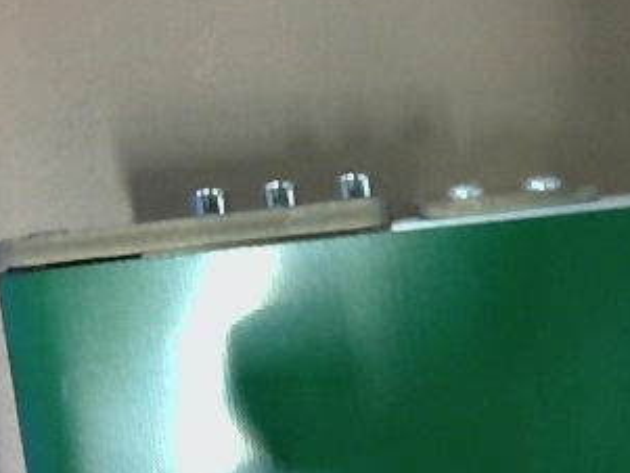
What's the camera's distance to point column 268, row 128, in inches? Answer in JSON.
Answer: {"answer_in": 10.0}
distance camera point column 49, row 134
Report lengths in inches. Answer in JSON.
Answer: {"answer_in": 10.2}
Which is the more faraway one, point column 147, row 72 or point column 124, row 237? Answer in JSON.
Answer: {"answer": "point column 147, row 72"}
What's the length of the vector from point column 124, row 237 to point column 415, row 172, in inches? Answer in JSON.
Answer: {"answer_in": 3.5}
What is the distance between the camera and point column 411, row 218, in inches? Answer in JSON.
Answer: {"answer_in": 7.3}
